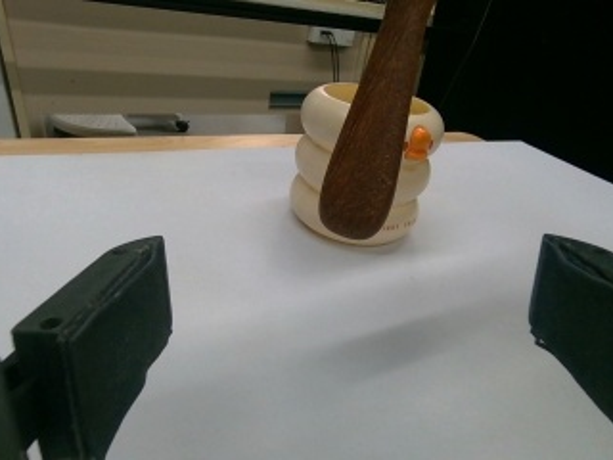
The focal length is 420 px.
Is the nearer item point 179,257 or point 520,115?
point 179,257

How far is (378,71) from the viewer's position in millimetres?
164

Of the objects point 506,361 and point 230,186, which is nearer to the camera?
point 506,361

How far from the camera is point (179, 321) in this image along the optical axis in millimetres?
223

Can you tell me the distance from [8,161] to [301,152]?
0.251 metres

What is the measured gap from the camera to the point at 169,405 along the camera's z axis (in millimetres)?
180

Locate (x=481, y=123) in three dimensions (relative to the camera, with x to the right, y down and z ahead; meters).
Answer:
(0.568, -0.345, 1.346)

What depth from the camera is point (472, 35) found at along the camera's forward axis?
4.359 ft

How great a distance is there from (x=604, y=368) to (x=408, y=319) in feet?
0.599

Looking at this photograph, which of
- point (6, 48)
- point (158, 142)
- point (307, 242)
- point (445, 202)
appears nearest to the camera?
point (307, 242)

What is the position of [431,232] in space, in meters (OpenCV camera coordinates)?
(0.105, 0.002, 0.349)

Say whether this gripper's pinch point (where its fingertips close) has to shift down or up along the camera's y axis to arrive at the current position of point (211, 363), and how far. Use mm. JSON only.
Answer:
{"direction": "down", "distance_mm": 57}

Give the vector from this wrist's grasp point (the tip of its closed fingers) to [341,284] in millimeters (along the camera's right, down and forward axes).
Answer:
(14, 28, 157)

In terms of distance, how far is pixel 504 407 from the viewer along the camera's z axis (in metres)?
0.205

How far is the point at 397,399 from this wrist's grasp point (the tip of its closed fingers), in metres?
0.119

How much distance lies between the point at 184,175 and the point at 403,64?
0.258m

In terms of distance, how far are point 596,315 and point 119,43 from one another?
4.684ft

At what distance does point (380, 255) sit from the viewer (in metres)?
0.307

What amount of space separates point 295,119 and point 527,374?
1.522 metres

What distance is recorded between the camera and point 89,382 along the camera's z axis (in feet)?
0.207

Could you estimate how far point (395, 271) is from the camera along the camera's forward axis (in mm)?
292

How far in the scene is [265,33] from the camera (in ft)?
4.597

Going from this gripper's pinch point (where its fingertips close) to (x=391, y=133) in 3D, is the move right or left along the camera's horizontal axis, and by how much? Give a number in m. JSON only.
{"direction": "right", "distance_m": 0.024}

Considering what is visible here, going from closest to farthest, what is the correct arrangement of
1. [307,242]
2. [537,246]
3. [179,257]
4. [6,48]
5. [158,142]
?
1. [179,257]
2. [307,242]
3. [537,246]
4. [158,142]
5. [6,48]

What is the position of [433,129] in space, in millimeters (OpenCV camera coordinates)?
(85, -67, 278)

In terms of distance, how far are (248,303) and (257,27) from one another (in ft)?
4.431
